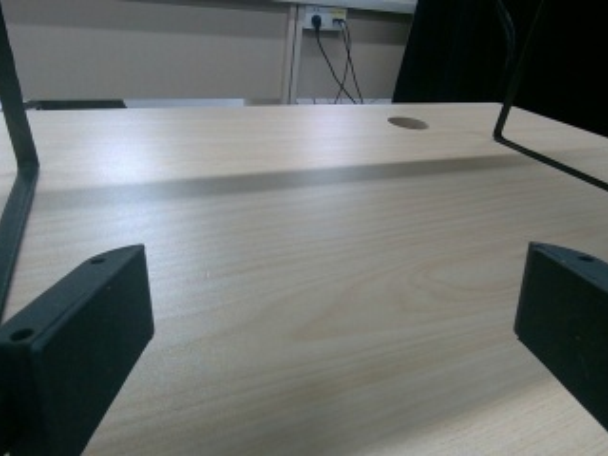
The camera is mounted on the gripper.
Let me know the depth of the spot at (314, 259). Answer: 28.4 centimeters.
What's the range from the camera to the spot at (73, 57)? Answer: 141.7 centimeters.
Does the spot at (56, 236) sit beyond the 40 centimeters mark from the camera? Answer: Nope.
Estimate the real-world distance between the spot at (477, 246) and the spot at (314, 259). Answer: 13.7 centimeters.
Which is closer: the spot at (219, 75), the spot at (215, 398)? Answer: The spot at (215, 398).
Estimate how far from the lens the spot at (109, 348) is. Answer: 7.6 centimeters.
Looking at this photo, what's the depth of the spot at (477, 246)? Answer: 32.7 centimeters.
